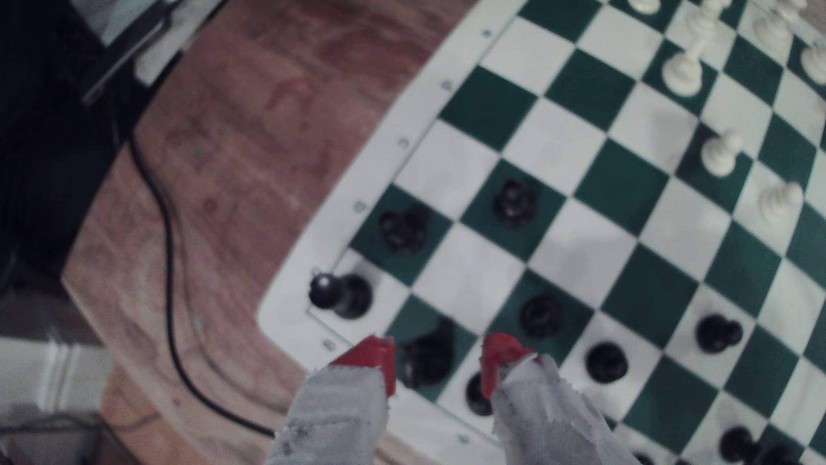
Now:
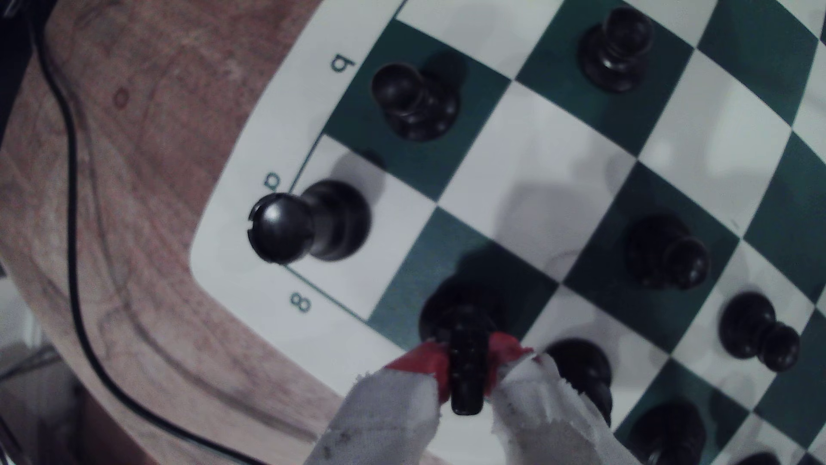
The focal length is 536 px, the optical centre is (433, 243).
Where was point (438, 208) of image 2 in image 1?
[411, 293]
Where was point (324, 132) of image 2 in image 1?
[349, 246]
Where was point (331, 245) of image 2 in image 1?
[350, 309]
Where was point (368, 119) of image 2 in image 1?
[375, 241]
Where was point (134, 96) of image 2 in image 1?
[220, 206]
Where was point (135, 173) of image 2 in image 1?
[220, 258]
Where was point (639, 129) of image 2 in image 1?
[528, 248]
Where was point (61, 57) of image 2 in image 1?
[152, 162]
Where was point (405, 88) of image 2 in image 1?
[395, 224]
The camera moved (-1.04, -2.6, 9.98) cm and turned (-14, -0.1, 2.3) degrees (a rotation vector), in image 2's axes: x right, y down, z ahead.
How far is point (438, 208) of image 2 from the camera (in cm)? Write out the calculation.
Match in image 1: (411, 293)
Lens distortion: small
Without the rotation = (411, 293) rotated by (14, 0.1, -2.3) degrees = (411, 162)
Shift in y = 162 − 208 = -46 px
Pixels from centre = 162 − 243 = -81 px
Depth = (focal length × move down − pixels from centre × move ahead) ÷ shift = (536 × (-2.6) − (-81) × 9.98) ÷ (-46) = (-1393.6 − (-808.38)) ÷ (-46) = -585.22 ÷ (-46) = 12.7 cm
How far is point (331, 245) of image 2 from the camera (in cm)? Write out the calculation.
Match in image 1: (350, 309)
Lens distortion: small
Without the rotation = (350, 309) rotated by (14, 0.1, -2.3) degrees = (351, 181)
Shift in y = 181 − 245 = -64 px
Pixels from centre = 181 − 243 = -62 px
Depth = (focal length × move down − pixels from centre × move ahead) ÷ shift = (536 × (-2.6) − (-62) × 9.98) ÷ (-64) = (-1393.6 − (-618.76)) ÷ (-64) = -774.84 ÷ (-64) = 12.1 cm
